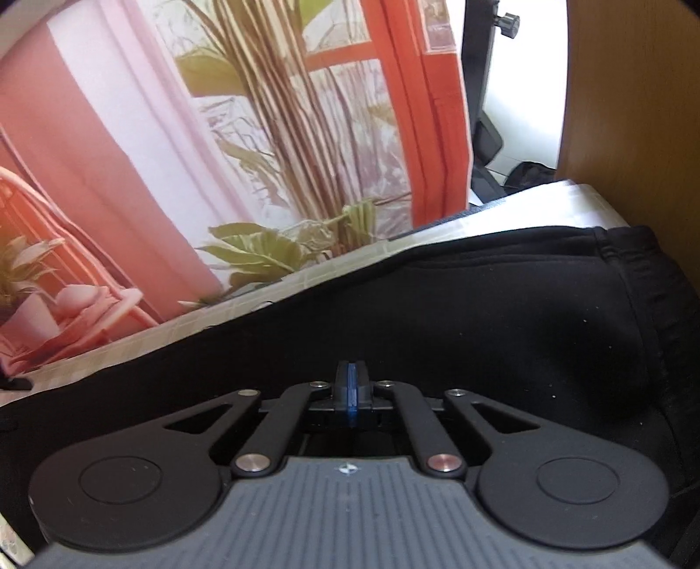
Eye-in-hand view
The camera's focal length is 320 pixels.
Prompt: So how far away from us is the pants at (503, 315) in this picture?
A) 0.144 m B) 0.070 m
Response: A

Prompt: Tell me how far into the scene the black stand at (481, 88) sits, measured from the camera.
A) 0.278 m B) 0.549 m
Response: B

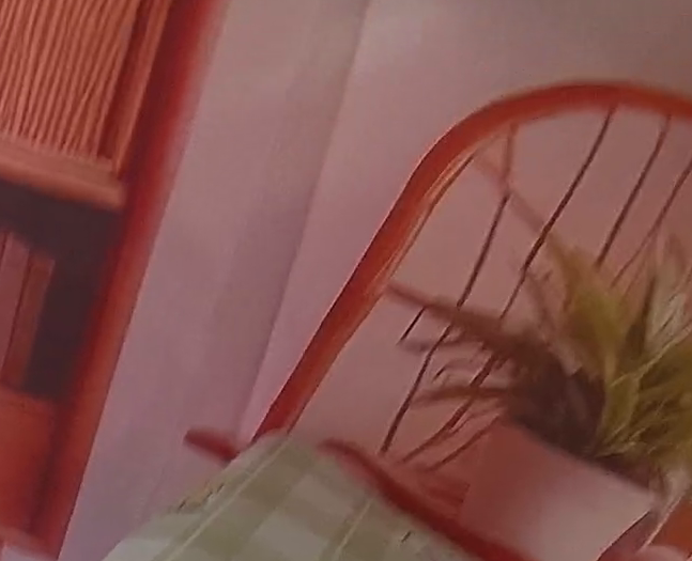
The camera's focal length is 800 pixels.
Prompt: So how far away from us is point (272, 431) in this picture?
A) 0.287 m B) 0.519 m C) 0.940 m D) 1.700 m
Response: B

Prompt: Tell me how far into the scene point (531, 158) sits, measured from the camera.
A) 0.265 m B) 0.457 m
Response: B

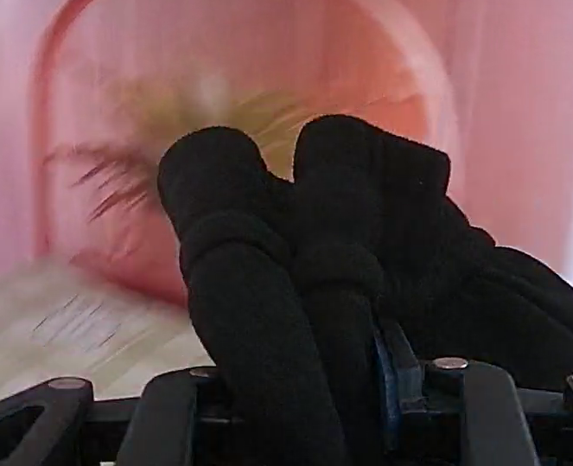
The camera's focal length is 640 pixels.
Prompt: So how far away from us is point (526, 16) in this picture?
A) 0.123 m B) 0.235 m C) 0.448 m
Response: C

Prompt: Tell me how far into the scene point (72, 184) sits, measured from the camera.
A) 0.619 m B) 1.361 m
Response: A

